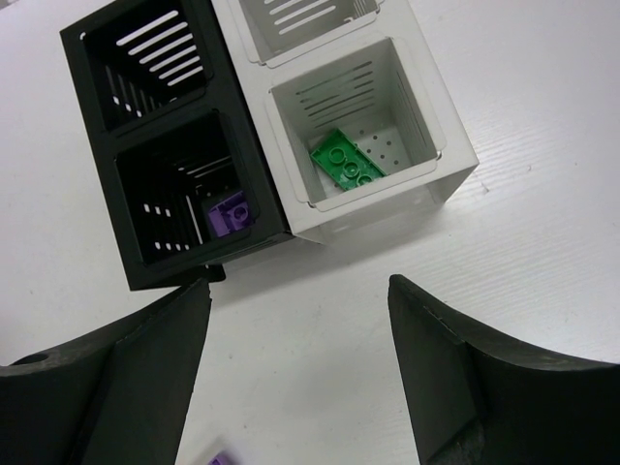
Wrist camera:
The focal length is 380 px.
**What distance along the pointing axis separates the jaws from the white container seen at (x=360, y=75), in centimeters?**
About 15.4 centimeters

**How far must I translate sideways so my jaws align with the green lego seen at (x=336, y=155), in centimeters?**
Right by 2.6 centimeters

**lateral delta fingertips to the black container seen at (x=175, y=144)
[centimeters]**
Left by 8.6 centimeters

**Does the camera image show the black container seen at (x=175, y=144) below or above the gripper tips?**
Above

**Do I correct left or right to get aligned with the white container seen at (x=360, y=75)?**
Right

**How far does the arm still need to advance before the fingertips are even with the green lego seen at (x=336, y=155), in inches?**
About 6.7 inches

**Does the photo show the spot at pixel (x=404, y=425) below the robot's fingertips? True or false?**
True

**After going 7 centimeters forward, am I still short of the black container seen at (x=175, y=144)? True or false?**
True

